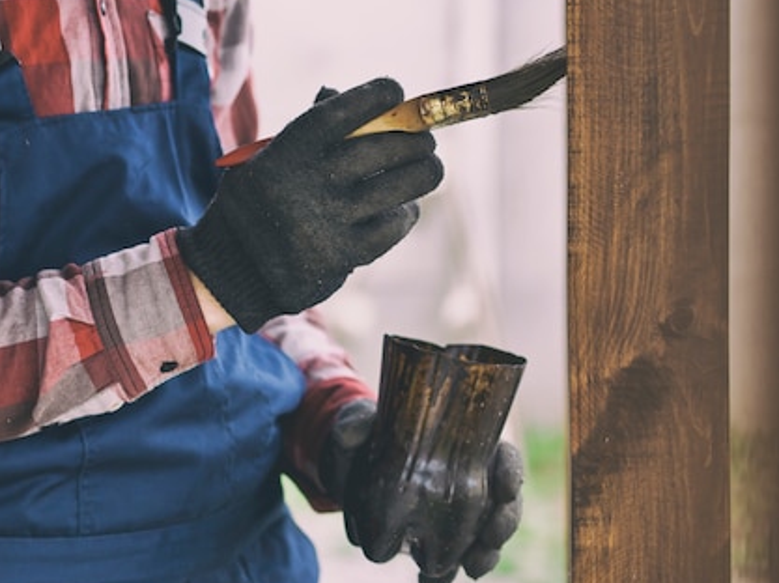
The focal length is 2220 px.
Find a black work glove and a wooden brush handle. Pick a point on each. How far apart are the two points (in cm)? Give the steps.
Black work glove: pixel (311, 208), depth ≈ 144.7 cm
Wooden brush handle: pixel (372, 126), depth ≈ 145.1 cm
Difference across the image ≈ 6.7 cm
Depth difference = 145.1 − 144.7 = 0.4 cm
Distance = √(difference across the image² + depth difference²) = √(6.7² + 0.4²) = 6.7 cm
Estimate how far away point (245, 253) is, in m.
1.466
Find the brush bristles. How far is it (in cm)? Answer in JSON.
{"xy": [525, 81], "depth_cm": 139.1}
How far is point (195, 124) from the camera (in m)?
1.657
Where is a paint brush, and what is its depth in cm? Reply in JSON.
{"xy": [449, 103], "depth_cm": 141.1}
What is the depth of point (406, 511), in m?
1.565
